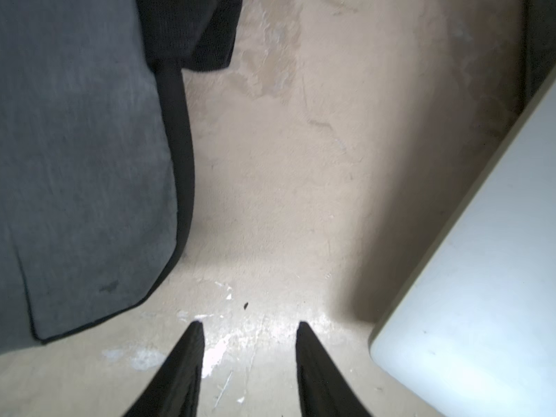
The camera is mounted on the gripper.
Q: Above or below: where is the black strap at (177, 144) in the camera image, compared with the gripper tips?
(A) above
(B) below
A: A
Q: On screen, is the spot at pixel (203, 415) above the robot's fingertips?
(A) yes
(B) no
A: B
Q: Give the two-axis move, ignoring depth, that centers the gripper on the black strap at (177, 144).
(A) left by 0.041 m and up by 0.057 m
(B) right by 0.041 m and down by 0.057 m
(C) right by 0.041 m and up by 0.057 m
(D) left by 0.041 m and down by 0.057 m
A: A
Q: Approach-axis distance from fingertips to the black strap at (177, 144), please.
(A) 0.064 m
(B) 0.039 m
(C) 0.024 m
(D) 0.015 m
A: A
